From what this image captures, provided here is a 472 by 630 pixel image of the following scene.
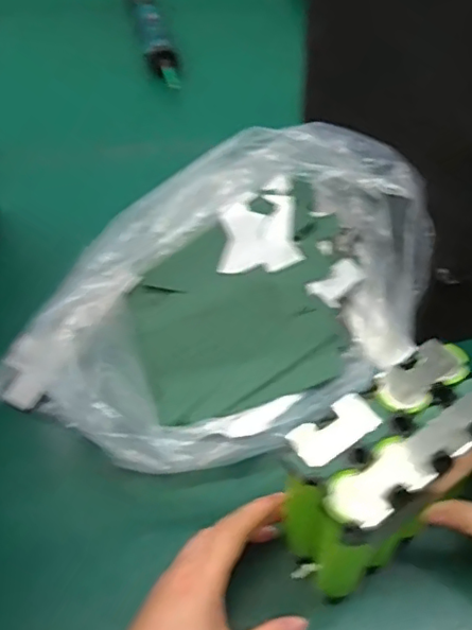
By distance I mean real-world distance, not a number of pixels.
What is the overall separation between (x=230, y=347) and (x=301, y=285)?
88 mm

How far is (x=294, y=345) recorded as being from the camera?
556 mm

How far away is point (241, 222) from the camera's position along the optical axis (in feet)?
2.026

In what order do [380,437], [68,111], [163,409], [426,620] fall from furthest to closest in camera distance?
[68,111] > [163,409] > [426,620] > [380,437]

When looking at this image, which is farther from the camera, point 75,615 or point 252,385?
point 252,385

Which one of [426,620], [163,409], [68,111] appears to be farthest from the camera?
[68,111]

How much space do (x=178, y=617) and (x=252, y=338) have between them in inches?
9.80

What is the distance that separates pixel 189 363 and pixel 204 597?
8.53 inches

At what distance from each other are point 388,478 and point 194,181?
29.7 centimetres

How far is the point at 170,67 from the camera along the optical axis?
865 millimetres

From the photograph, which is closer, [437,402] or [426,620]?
[437,402]

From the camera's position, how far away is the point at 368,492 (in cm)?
33.9

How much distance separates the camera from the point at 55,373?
0.550 meters

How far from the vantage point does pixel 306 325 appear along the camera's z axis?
0.562m

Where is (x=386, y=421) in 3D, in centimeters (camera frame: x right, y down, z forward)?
(9.1, 6.4, 36.8)

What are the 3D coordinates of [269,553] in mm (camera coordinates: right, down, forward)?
(26, 178, 464)

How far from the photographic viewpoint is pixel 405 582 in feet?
1.476

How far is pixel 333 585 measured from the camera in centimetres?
43.4

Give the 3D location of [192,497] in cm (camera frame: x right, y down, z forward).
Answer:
(-3.3, 14.7, 50.8)

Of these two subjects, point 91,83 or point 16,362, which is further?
point 91,83

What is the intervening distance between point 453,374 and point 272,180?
1.105 feet

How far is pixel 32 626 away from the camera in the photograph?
0.442 metres

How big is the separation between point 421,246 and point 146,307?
0.814 ft
